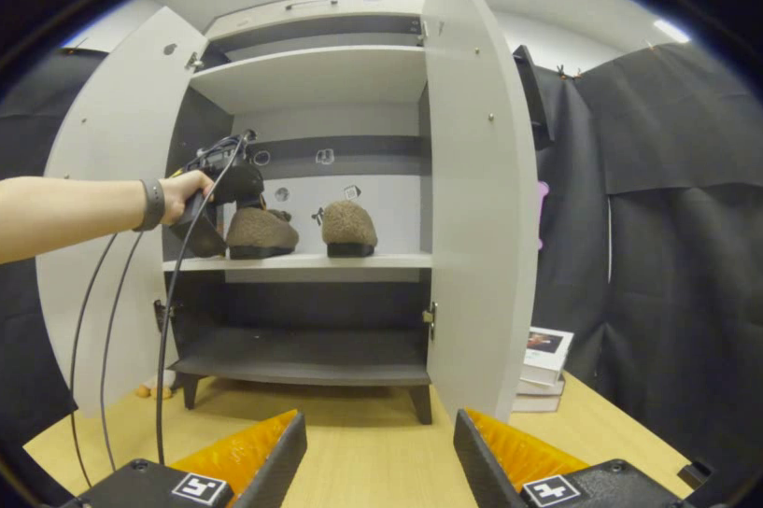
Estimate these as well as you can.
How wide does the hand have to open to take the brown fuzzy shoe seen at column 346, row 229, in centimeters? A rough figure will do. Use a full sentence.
The brown fuzzy shoe seen at column 346, row 229 measures 7 centimeters across.

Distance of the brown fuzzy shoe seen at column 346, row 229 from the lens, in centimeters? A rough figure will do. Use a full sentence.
The distance between the lens and the brown fuzzy shoe seen at column 346, row 229 is 38 centimeters.

